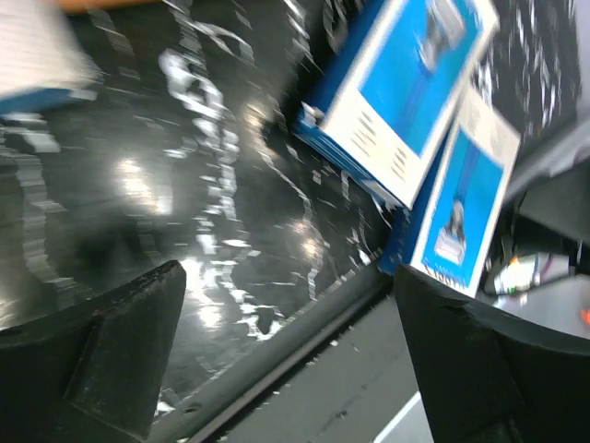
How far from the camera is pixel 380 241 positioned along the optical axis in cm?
32.8

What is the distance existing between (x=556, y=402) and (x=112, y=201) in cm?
21.4

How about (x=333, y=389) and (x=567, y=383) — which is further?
(x=333, y=389)

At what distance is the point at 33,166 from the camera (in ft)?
0.606

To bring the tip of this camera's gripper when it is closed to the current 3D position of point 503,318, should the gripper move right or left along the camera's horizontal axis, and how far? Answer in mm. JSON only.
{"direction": "right", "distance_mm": 54}

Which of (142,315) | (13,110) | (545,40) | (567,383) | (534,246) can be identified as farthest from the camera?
(545,40)

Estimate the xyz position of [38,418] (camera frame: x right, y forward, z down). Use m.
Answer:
(-0.046, 0.064, 0.035)

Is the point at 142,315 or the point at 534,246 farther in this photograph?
the point at 534,246

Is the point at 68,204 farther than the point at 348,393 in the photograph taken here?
No

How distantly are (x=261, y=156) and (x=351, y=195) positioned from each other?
9.0 centimetres

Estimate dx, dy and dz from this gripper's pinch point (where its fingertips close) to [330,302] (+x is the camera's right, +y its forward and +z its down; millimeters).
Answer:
(31, 154, 46)

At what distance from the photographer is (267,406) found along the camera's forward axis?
0.902 feet

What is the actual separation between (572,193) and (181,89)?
23.6cm

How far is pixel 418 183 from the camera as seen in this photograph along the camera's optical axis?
29.8cm

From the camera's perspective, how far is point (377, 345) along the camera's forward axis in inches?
13.17

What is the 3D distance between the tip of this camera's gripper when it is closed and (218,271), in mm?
110

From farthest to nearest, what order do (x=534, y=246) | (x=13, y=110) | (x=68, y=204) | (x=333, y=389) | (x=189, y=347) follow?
1. (x=534, y=246)
2. (x=333, y=389)
3. (x=189, y=347)
4. (x=68, y=204)
5. (x=13, y=110)

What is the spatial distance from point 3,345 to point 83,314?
24 mm

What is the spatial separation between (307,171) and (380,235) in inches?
3.87

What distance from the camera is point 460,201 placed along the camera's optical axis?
33.7 cm

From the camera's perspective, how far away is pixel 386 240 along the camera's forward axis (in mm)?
332

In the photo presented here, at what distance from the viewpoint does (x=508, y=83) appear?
423mm

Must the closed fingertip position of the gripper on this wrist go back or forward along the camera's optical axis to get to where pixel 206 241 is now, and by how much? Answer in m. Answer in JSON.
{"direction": "forward", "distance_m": 0.090}

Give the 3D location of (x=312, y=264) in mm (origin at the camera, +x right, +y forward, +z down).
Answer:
(13, 288, 32)

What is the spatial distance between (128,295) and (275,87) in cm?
19.9

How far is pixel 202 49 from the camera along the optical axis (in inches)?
8.90

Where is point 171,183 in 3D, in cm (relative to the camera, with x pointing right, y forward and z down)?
(-7.8, 22.3, -2.6)
